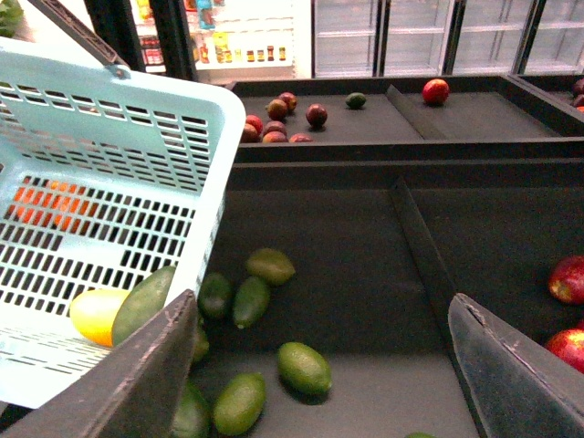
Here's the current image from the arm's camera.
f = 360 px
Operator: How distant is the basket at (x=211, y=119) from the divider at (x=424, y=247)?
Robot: 48.9 cm
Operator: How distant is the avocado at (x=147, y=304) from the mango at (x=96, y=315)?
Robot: 6.4 cm
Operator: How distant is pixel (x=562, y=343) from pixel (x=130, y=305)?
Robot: 56.0 cm
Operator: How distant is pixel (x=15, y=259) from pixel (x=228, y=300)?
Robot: 28.4 cm
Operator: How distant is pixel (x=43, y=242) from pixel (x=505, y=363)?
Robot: 55.2 cm
